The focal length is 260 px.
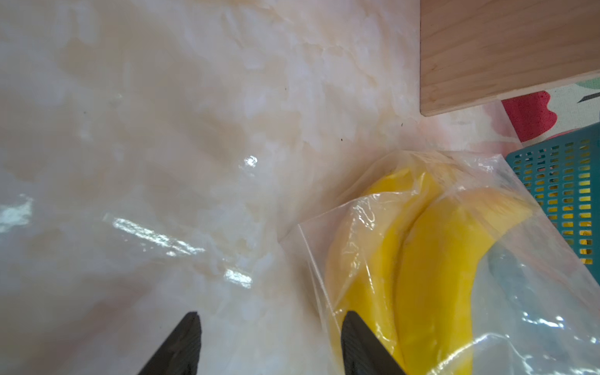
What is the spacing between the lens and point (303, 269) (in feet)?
0.527

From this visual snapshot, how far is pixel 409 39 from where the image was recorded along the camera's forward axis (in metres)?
0.262

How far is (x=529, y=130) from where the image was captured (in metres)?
0.543

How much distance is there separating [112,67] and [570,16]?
0.960 ft

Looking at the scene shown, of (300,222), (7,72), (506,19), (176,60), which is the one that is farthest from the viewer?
(506,19)

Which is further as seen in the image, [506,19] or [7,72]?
[506,19]

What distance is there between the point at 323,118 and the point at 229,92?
7.0 centimetres

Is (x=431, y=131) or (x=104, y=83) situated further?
(x=431, y=131)

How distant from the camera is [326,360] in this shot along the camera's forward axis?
171 millimetres

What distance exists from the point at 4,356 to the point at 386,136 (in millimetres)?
244

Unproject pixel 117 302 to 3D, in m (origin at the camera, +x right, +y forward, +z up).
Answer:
(-0.072, 0.096, -0.042)

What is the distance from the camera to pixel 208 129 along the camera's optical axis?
0.122 meters

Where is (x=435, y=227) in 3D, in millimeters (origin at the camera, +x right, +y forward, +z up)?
(76, 157, -21)

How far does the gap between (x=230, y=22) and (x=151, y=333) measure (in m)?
0.144

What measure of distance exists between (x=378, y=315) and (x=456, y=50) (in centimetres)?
23.8

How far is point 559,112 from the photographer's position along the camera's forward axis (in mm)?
501

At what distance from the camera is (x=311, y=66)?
17.1 centimetres

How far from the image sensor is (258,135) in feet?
0.465

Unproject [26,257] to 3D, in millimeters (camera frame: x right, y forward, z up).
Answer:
(-92, 79, -22)

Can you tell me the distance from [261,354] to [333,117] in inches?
5.64

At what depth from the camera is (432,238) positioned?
154 mm

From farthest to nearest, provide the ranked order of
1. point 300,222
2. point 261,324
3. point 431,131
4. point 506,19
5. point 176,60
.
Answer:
point 431,131 > point 506,19 > point 300,222 > point 261,324 > point 176,60

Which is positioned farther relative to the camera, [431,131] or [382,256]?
[431,131]
